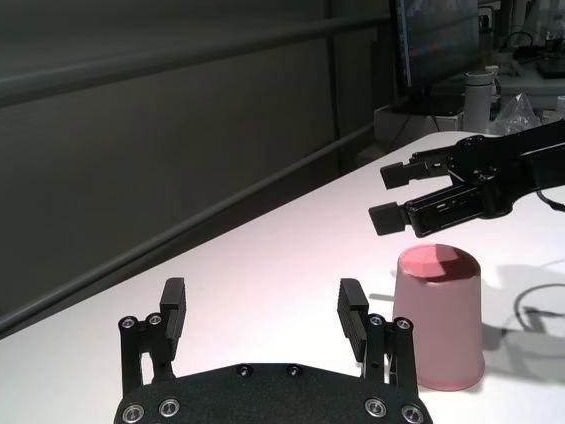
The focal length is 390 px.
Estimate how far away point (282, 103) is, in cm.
127.9
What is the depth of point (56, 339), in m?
0.377
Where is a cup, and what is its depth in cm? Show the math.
Position in the image: (440, 317)
Edges: (434, 244), (441, 390)
Size in pixels = sqrt((441 - 434)^2 + (390 - 244)^2) = 146 px
Actual size ≈ 10.1 cm
Distance from the camera = focal length * actual size / size in pixels = 390 * 10.1 / 146 = 27.0 cm
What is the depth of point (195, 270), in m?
0.458
